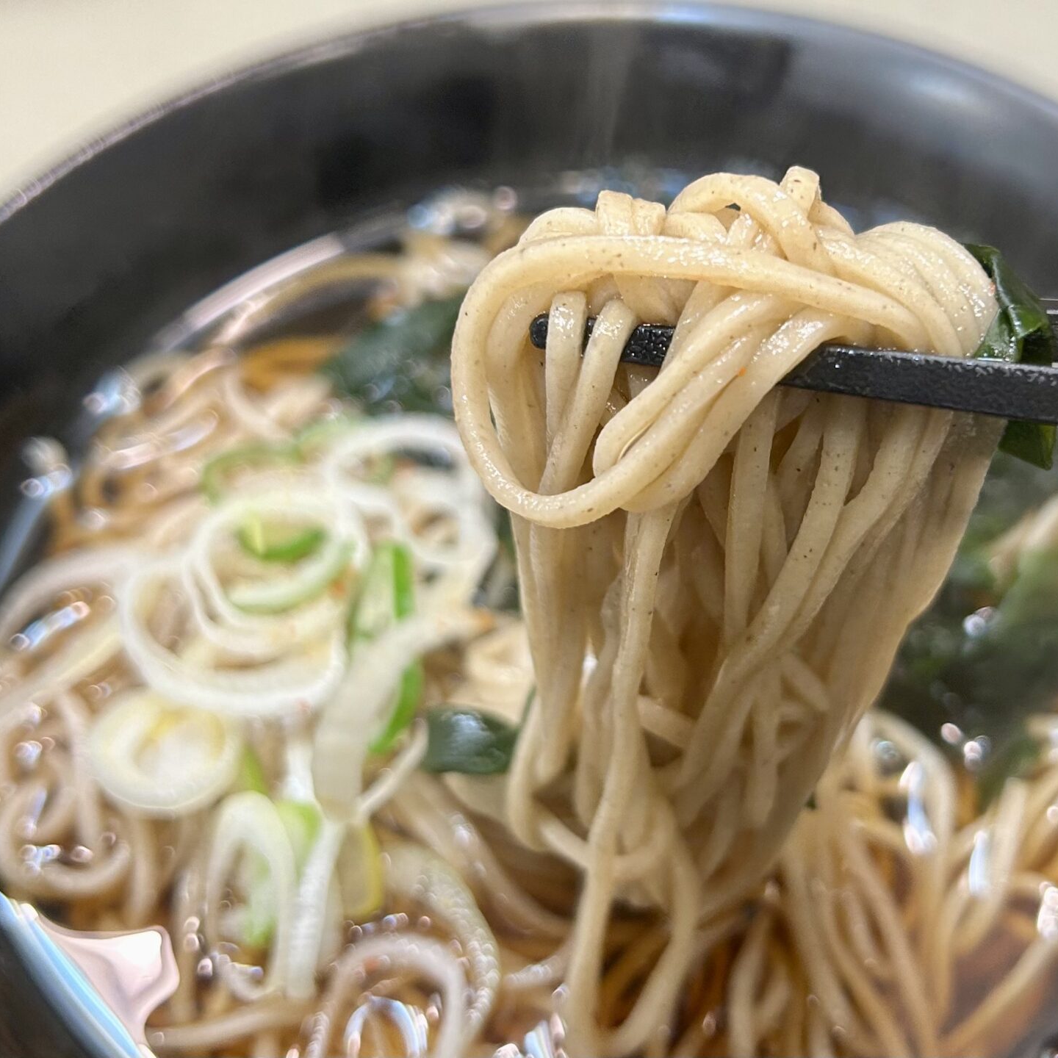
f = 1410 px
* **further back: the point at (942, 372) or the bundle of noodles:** bundle of noodles
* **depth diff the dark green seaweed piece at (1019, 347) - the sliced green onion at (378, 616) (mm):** -76
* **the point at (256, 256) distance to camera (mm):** 256
